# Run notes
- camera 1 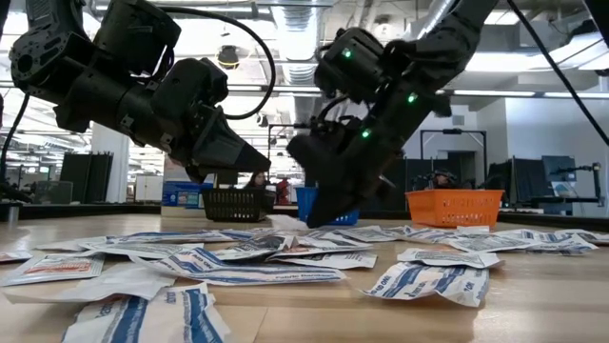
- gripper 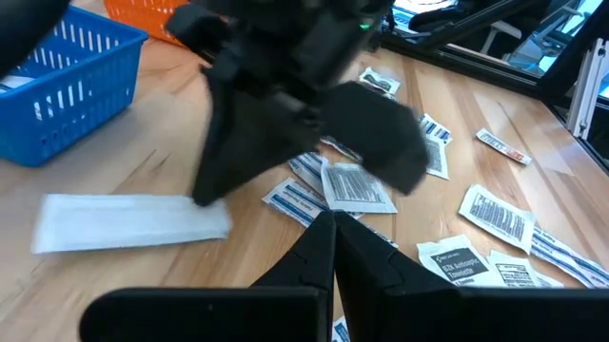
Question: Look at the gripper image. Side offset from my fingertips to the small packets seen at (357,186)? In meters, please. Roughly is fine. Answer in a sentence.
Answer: The left-right offset of the small packets seen at (357,186) with respect to the end effector is 0.03 meters right.

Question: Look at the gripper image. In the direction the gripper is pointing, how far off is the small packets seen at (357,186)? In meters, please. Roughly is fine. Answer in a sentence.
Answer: For the fingertips to be even with the small packets seen at (357,186), the arm must advance 0.12 meters.

